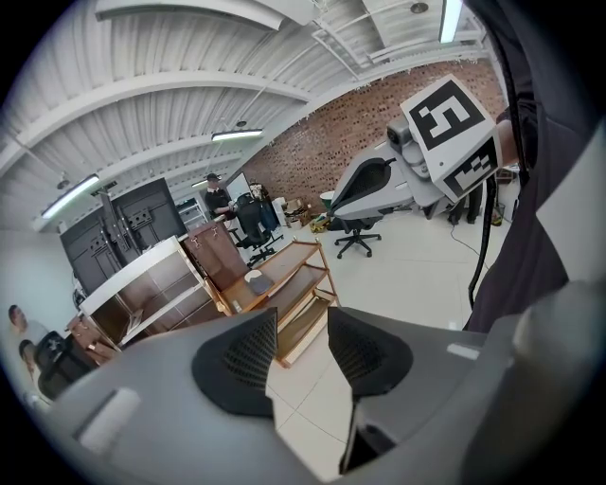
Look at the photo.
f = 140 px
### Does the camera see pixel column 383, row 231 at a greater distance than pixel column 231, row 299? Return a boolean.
true

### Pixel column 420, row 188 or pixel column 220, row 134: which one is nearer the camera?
That's pixel column 420, row 188.

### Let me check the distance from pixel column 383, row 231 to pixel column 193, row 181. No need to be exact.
Around 626 cm, point to point.

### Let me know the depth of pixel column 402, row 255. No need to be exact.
142 cm from the camera.

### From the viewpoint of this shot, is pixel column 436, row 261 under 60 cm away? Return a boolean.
false

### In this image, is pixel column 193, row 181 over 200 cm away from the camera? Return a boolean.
true

